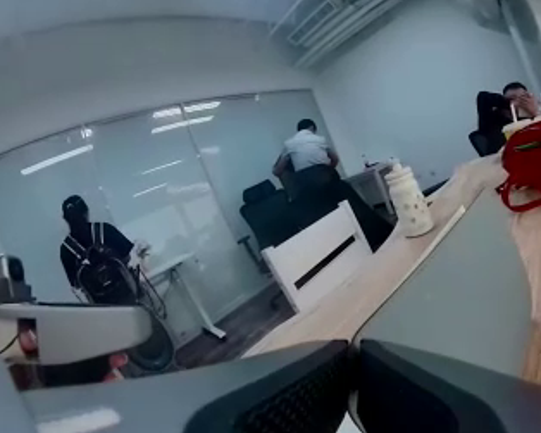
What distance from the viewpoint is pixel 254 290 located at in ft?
10.171

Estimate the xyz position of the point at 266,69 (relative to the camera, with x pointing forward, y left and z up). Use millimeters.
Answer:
(3595, 157, 2135)

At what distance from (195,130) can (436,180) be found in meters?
3.230

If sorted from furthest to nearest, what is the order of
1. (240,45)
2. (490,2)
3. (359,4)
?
(240,45), (359,4), (490,2)

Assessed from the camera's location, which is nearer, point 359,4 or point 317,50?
point 359,4

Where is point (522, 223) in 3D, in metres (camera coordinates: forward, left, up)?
(0.325, -0.453, -0.016)

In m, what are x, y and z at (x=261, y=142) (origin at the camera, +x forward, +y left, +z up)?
(3.474, 0.150, 0.984)

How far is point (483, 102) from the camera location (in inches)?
48.62

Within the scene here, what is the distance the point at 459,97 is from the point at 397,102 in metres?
0.895

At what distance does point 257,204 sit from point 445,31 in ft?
10.122

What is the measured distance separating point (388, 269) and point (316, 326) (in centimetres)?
18.5

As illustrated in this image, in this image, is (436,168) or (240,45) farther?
(240,45)

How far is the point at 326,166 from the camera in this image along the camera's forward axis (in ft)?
4.608

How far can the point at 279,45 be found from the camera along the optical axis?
12.376 feet

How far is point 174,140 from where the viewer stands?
9.604ft

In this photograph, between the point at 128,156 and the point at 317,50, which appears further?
the point at 317,50

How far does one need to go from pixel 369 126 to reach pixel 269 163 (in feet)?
5.384

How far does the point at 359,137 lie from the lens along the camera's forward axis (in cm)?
384.1

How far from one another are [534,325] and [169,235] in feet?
9.531

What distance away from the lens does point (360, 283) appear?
478 mm

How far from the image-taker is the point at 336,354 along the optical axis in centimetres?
9.3

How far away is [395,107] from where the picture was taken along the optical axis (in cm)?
319.0

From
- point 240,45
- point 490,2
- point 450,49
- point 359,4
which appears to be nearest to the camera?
point 490,2
